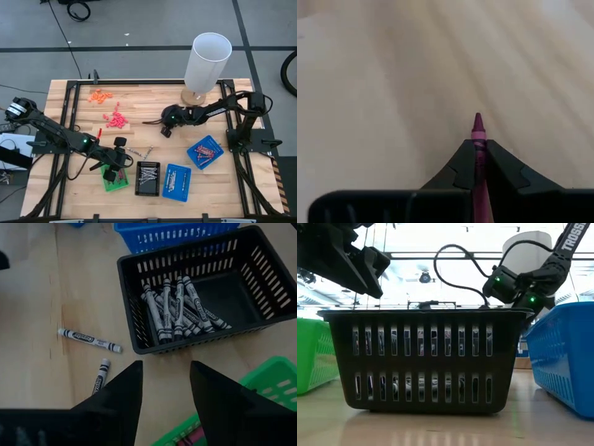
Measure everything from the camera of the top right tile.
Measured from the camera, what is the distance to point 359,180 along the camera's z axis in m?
0.110

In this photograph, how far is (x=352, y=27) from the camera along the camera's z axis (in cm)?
15.1

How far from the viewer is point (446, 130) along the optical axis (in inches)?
4.50

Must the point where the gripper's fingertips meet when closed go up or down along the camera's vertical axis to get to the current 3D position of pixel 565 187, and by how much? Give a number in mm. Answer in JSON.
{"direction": "down", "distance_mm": 19}

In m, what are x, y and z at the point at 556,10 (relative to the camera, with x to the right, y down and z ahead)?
(0.079, -0.072, 0.136)

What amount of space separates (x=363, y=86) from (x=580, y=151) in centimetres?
13.3

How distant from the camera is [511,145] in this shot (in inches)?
4.19

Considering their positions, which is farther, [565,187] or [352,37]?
[352,37]

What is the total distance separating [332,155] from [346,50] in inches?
2.81

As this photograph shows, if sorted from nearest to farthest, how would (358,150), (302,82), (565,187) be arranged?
(565,187), (358,150), (302,82)

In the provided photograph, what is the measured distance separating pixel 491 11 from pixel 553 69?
6.2 centimetres

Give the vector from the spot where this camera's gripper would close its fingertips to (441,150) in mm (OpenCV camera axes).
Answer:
(-22, 2, 3)

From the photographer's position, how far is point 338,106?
12.8cm

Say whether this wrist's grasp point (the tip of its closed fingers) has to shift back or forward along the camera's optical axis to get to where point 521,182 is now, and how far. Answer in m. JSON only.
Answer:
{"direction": "back", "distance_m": 0.047}

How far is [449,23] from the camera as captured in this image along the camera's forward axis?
142 mm

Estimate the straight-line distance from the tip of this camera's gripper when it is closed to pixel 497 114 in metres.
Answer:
0.021

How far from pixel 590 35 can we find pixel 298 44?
0.661ft

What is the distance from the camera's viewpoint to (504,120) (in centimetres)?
11.2

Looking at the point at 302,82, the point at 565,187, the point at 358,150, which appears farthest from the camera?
the point at 302,82

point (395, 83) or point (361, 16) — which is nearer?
point (395, 83)

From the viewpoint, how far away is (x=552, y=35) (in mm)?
129

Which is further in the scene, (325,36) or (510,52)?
(325,36)

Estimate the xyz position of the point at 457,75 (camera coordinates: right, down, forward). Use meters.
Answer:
(0.008, -0.022, 0.126)

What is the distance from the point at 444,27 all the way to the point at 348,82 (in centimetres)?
7.4

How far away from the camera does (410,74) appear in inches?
5.14

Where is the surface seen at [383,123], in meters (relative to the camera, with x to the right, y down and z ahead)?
(-0.036, 0.007, 0.120)

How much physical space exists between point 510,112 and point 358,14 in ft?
0.431
